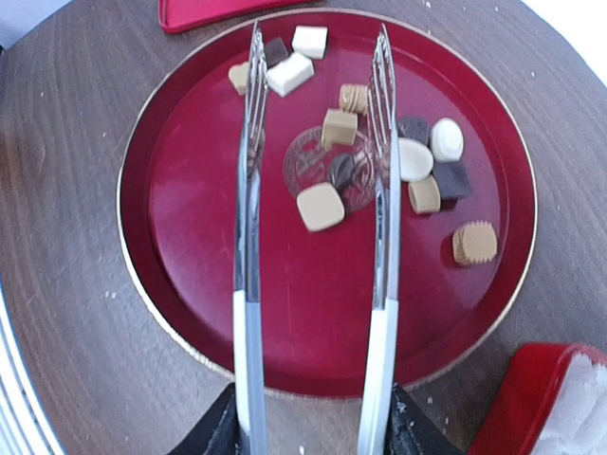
open gripper how much for the tan square?
About 1.1 inches.

Find the distance between the tan square and the camera.
About 8.0 inches.

